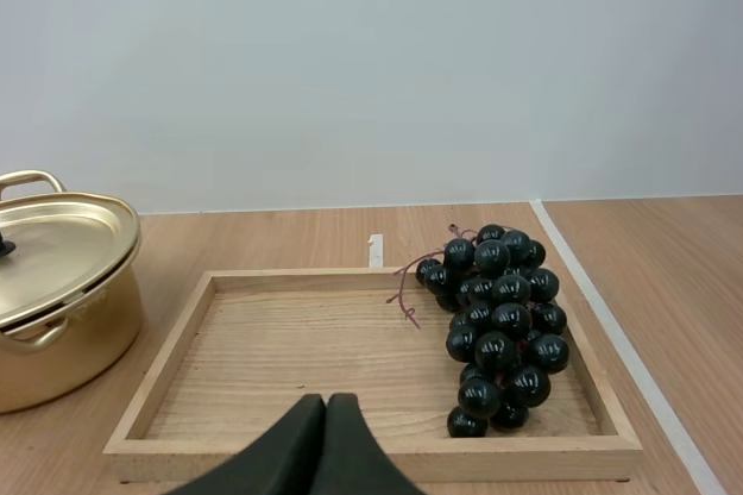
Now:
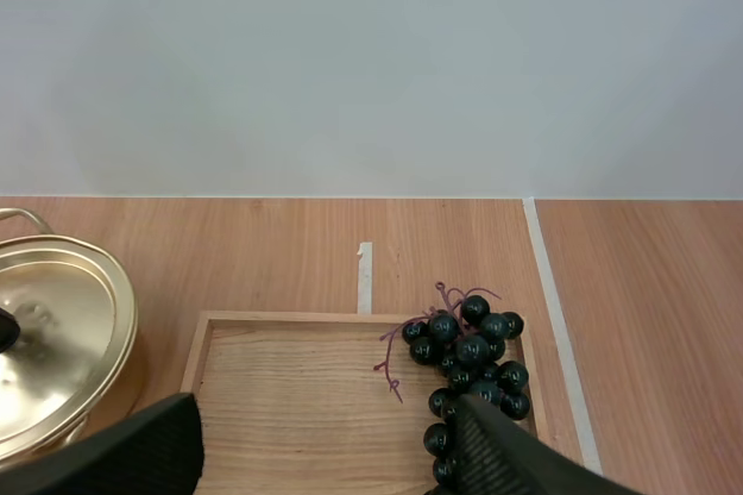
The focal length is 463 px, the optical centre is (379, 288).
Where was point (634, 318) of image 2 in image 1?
[665, 276]
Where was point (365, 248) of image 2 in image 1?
[375, 238]
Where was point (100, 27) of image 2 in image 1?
[147, 32]
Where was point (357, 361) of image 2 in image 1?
[368, 311]
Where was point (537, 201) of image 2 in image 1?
[544, 202]
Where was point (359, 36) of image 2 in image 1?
[366, 29]
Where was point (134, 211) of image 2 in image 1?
[152, 223]
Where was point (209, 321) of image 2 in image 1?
[212, 280]
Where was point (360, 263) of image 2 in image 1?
[371, 248]
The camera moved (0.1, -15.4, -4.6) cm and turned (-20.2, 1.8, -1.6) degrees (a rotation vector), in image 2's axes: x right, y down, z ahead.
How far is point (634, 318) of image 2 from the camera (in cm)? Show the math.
Match in image 1: (665, 276)
Lens distortion: small
Without the rotation = (665, 276) rotated by (20.2, -1.8, 1.6) degrees = (667, 114)
Parallax in y = 114 - 318 = -204 px
Pixels from centre = 114 - 288 = -174 px
Depth = (focal length * move down - pixels from centre * move ahead) / parallax = (463 * (-15.4) - (-174) * (-4.6)) / (-204) = (-7130.2 - 800.4) / (-204) = -7930.6 / (-204) = 38.9 cm
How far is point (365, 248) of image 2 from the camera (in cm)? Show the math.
Match in image 1: (375, 238)
Lens distortion: small
Without the rotation = (375, 238) rotated by (20.2, -1.8, 1.6) degrees = (363, 58)
Parallax in y = 58 - 248 = -190 px
Pixels from centre = 58 - 288 = -230 px
Depth = (focal length * move down - pixels from centre * move ahead) / parallax = (463 * (-15.4) - (-230) * (-4.6)) / (-190) = (-7130.2 - 1058) / (-190) = -8188.2 / (-190) = 43.1 cm
